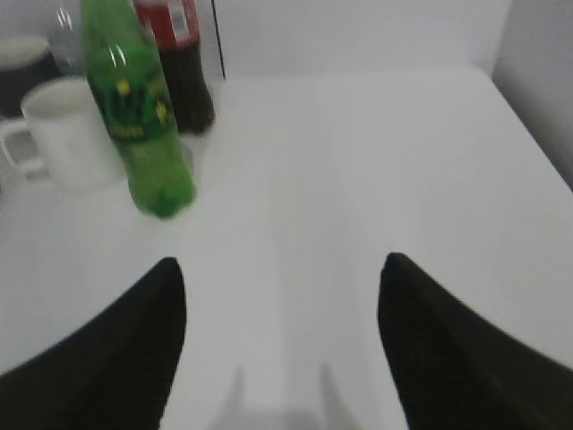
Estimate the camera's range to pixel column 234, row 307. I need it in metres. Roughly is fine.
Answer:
Somewhere near 0.36 m.
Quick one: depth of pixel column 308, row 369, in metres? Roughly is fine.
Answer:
Roughly 0.33 m from the viewpoint.
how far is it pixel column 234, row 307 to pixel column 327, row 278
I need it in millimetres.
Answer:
They're about 83 mm apart.
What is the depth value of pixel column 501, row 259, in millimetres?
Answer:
Its depth is about 386 mm.
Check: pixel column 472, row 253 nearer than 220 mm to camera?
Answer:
No
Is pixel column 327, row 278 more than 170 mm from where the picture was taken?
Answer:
Yes
